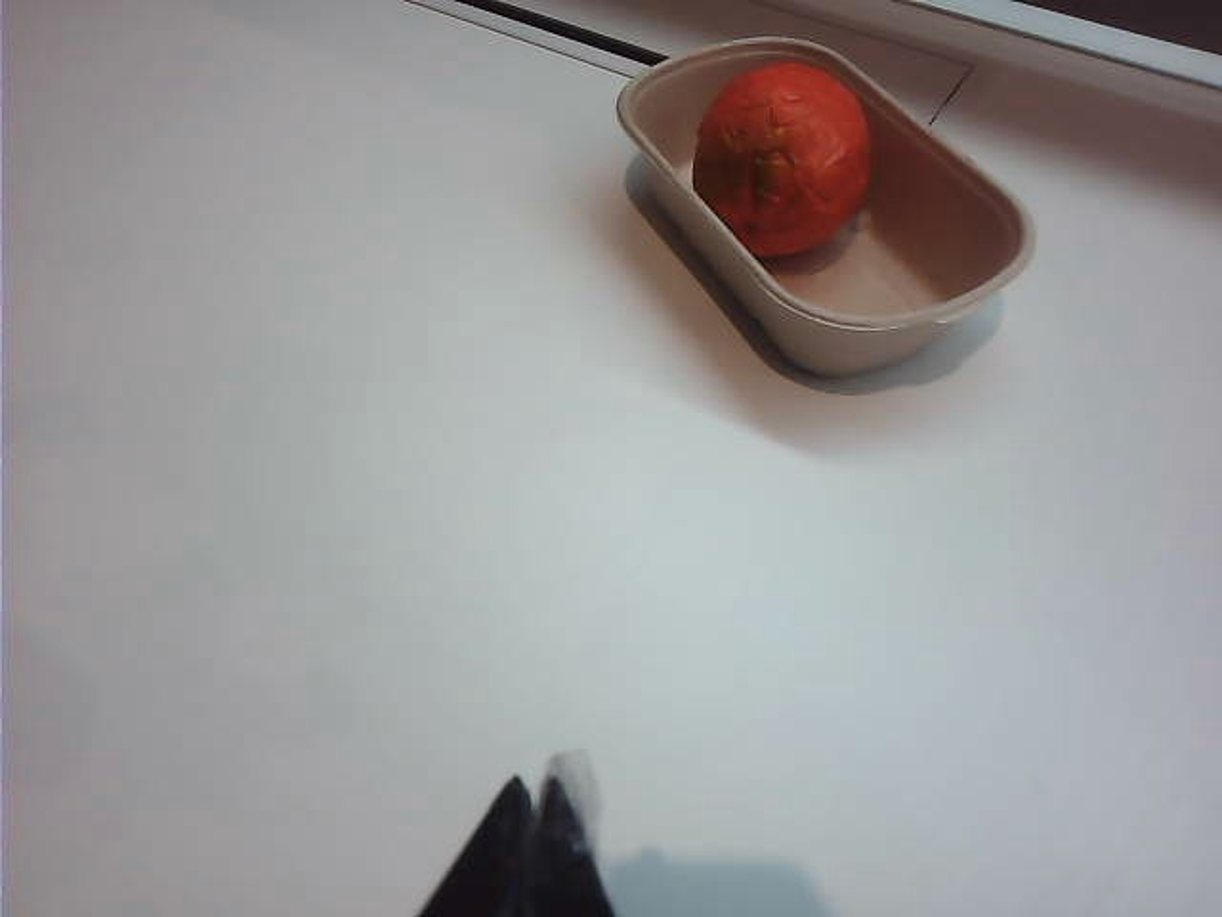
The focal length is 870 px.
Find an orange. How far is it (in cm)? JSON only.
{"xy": [781, 155], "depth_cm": 33.9}
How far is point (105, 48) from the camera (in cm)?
51.4
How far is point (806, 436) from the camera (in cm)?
33.4
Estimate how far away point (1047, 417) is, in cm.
33.8
